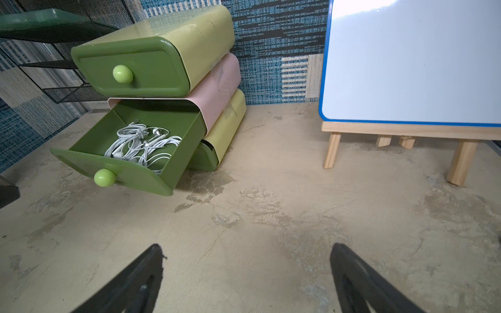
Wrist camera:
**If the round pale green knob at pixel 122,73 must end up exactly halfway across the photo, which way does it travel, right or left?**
right

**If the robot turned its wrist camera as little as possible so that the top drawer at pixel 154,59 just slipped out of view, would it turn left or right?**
right

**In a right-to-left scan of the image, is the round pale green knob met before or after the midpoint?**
after

